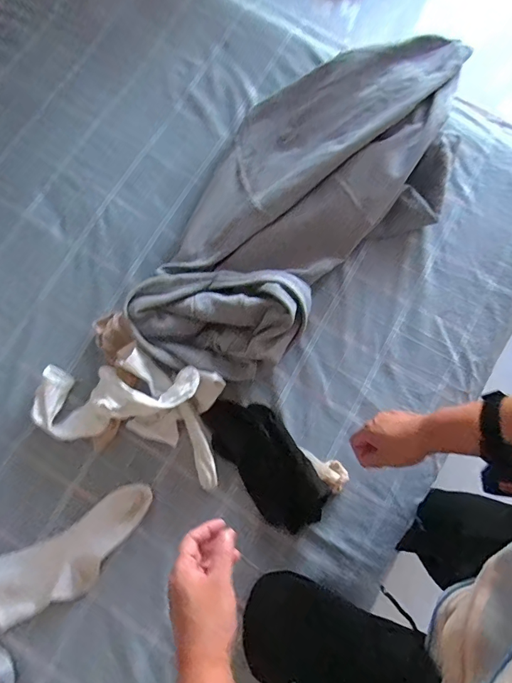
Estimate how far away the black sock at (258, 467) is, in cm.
68.4
